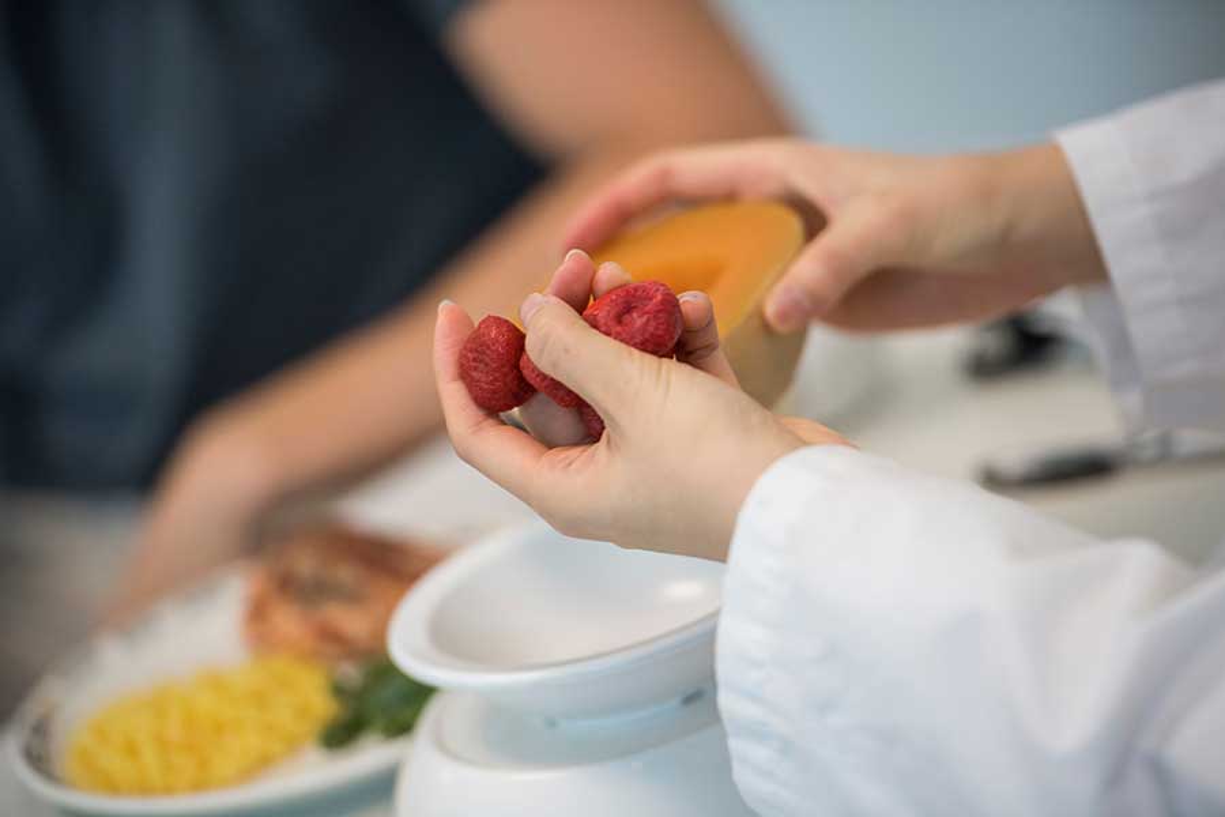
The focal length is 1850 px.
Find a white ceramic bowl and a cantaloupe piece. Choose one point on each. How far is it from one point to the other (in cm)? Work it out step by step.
White ceramic bowl: pixel (562, 624), depth ~ 77.8 cm
Cantaloupe piece: pixel (728, 278), depth ~ 77.5 cm
Difference across the image ~ 16.1 cm
Depth difference = 77.8 - 77.5 = 0.3 cm
Straight-line distance = sqrt(difference across the image**2 + depth difference**2) = sqrt(16.1**2 + 0.3**2) = 16.1 cm
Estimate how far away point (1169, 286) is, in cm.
84.2
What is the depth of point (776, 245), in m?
0.80
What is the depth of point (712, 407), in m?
0.64
